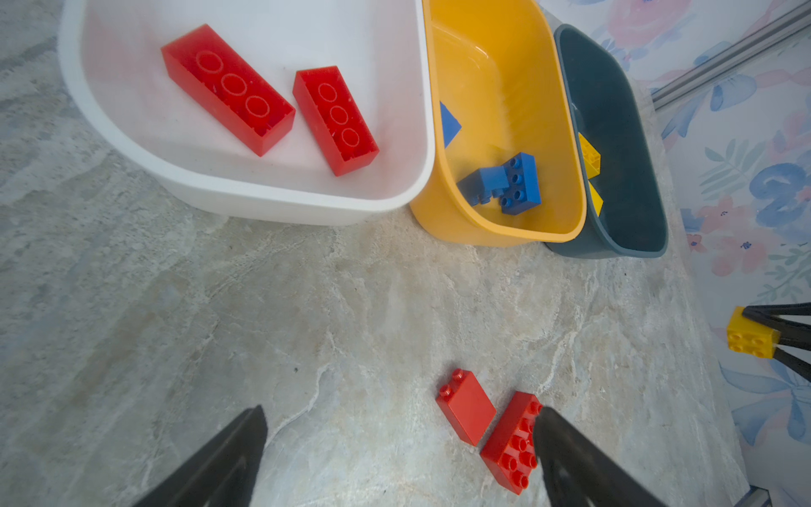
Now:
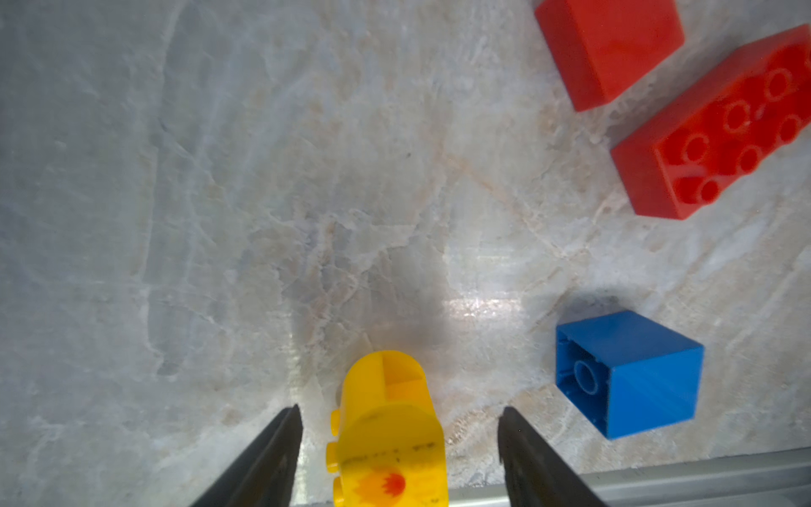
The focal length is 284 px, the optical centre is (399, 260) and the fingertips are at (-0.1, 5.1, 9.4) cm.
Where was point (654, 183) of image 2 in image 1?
[502, 476]
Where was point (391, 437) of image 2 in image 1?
out of view
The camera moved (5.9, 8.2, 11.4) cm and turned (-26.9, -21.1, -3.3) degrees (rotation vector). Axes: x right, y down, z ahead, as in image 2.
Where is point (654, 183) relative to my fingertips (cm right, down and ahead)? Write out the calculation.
In image 1: (502, 476)
Lens distortion: small, but non-square pixels can throw off triangulation
Estimated depth ≈ 10.7 cm
Right of the camera ≈ 9.7 cm
Down from the camera ≈ -2.7 cm
Offset = (right, down, depth) - fingertips = (9.7, -2.7, 10.7) - (-0.1, 5.1, 9.4) = (9.8, -7.8, 1.3) cm
Between the fingers? no
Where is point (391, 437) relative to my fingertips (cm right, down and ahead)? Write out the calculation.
In image 1: out of view, so can't triangulate
Estimated depth ≈ 9.8 cm
Right of the camera ≈ -0.3 cm
Down from the camera ≈ 5.7 cm
Offset = (right, down, depth) - fingertips = (-0.3, 5.7, 9.8) - (-0.1, 5.1, 9.4) = (-0.2, 0.6, 0.4) cm
Between the fingers? yes
